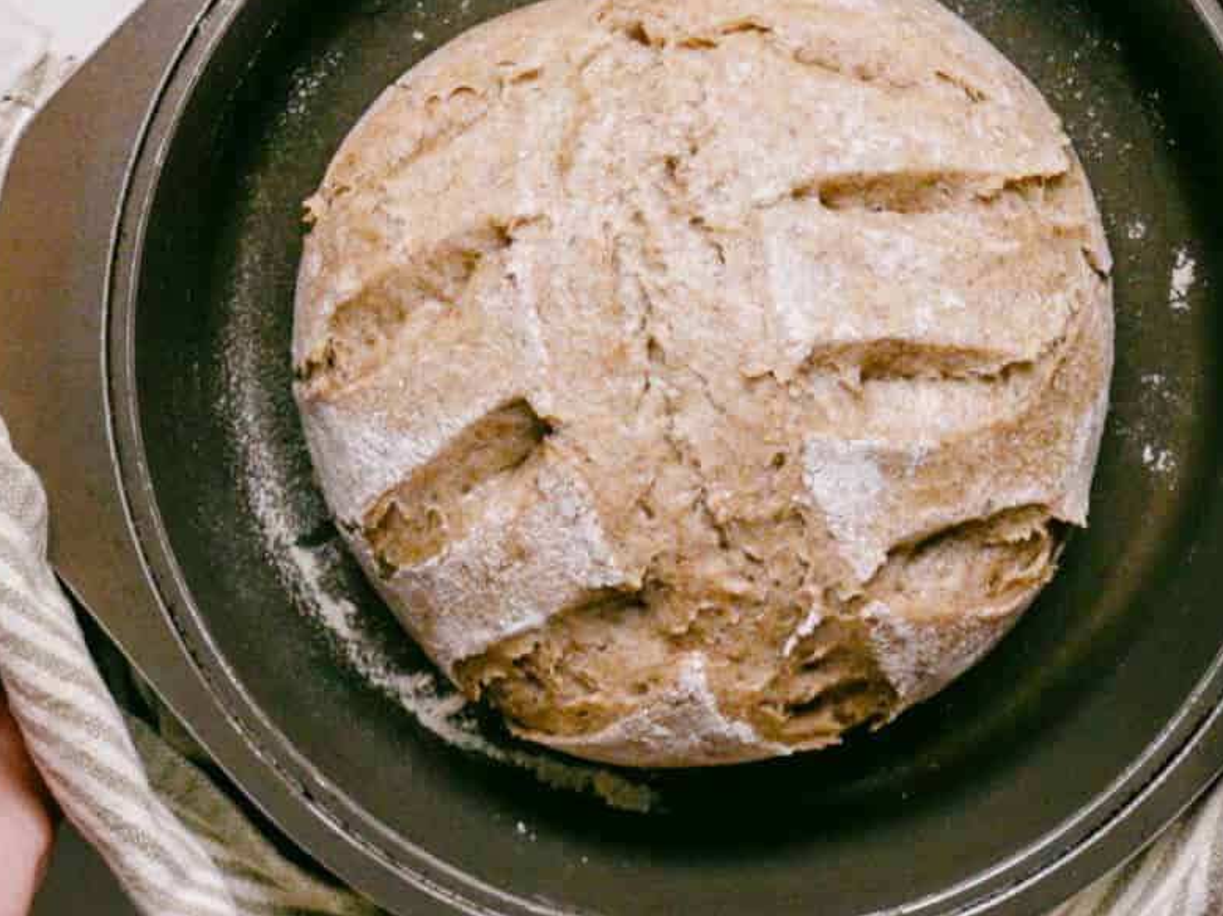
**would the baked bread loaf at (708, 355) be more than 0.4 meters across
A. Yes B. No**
B. No

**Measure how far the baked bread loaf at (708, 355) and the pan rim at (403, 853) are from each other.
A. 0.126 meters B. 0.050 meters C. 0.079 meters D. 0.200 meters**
A. 0.126 meters

